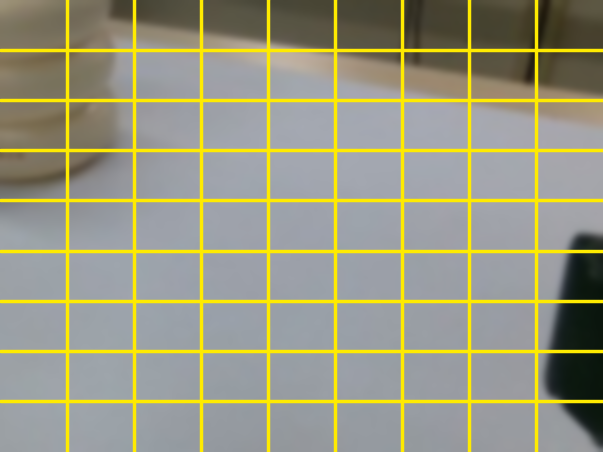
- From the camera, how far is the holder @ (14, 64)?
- 314 mm
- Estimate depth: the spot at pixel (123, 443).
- 216 mm
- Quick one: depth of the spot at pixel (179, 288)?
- 284 mm
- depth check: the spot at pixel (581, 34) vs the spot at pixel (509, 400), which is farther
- the spot at pixel (581, 34)
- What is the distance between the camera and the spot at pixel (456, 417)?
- 240 mm
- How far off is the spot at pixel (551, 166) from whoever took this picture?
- 389 mm
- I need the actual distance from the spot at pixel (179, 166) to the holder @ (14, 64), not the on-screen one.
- 100 mm
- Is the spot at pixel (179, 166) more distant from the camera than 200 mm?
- yes
